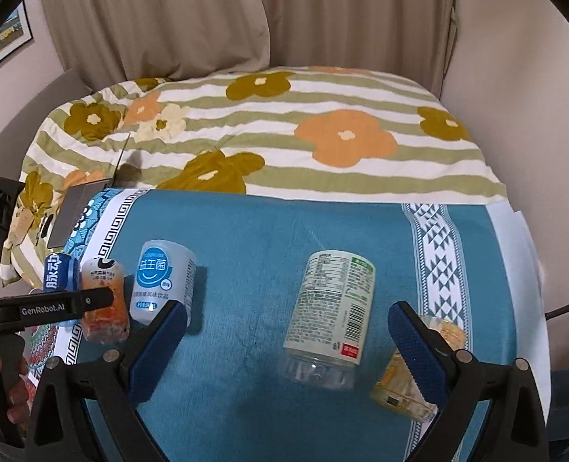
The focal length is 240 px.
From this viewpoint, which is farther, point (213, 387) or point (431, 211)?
point (431, 211)

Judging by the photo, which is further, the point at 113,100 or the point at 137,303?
the point at 113,100

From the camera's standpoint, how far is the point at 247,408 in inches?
6.72

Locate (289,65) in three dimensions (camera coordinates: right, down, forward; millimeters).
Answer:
(24, -827, 1009)

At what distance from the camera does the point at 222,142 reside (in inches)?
25.69

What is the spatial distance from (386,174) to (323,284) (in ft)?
1.49

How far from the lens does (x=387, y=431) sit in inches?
5.71

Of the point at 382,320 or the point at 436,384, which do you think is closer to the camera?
the point at 436,384

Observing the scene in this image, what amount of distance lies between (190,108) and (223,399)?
91.8cm

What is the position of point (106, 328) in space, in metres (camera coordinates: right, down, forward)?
(-0.173, 0.094, 0.175)

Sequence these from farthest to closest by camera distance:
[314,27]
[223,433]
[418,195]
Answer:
[314,27] → [418,195] → [223,433]

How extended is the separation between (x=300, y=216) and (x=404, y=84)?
37.85 inches

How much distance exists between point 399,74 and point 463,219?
3.647 feet

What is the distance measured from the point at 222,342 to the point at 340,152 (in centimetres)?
52.3

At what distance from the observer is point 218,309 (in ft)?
0.73

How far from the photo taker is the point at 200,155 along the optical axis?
63.4 centimetres

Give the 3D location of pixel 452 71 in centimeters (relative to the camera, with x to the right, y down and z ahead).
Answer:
(81.8, -78.3, 77.8)

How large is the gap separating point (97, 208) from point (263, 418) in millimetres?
382

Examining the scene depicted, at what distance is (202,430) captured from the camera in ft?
0.52

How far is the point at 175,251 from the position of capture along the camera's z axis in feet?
0.67

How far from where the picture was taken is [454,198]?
45.6 centimetres

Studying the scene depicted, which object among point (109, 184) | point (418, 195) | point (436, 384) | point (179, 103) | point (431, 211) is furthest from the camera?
point (179, 103)

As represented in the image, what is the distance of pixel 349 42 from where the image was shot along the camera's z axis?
0.92m
